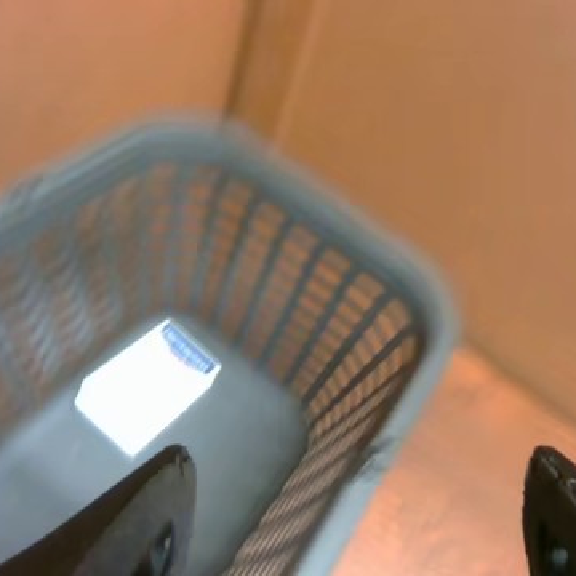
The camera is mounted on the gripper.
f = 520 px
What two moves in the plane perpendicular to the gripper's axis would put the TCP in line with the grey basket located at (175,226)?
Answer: Left: 16.9 centimeters, down: 9.1 centimeters.
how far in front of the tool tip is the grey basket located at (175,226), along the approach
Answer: 40.0 centimeters.
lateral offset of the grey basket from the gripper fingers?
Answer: Left: 16.9 centimeters.
